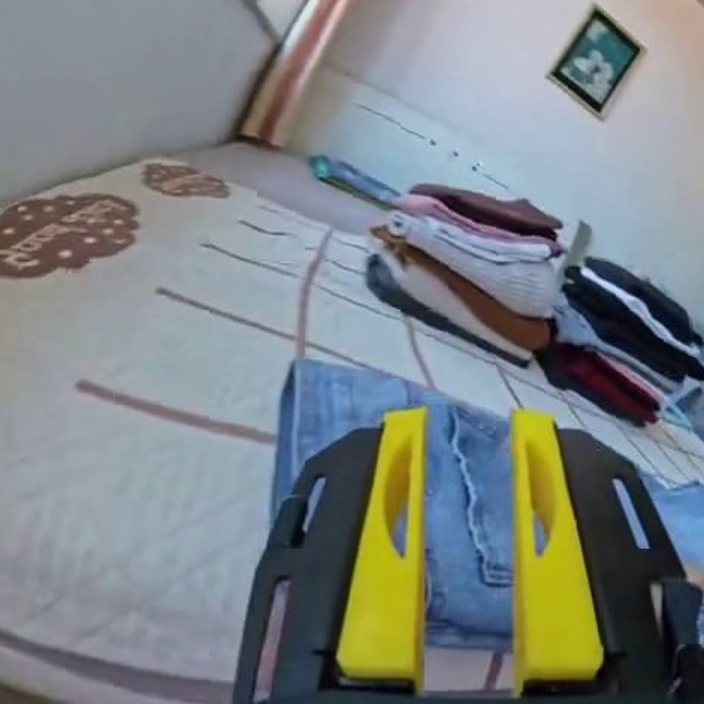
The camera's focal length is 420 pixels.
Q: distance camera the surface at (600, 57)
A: The camera is 216.0 cm from the surface at (600, 57).
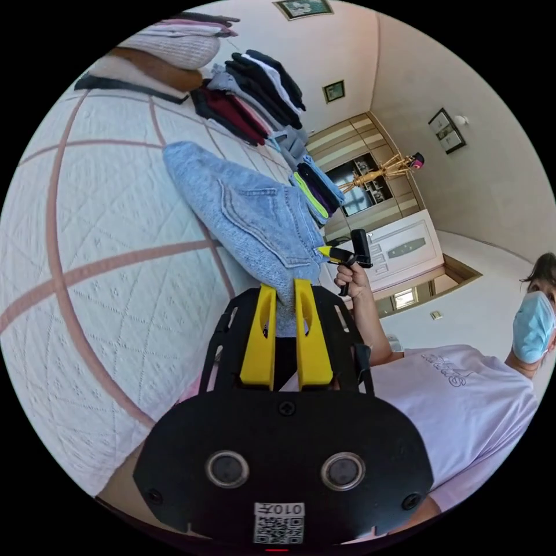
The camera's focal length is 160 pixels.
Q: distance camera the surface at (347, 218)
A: The camera is 405.0 cm from the surface at (347, 218).
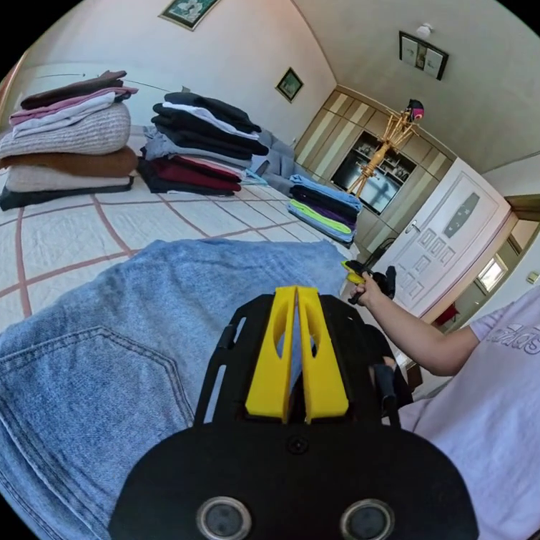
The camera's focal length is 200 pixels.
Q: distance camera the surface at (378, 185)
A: The camera is 384.1 cm from the surface at (378, 185).
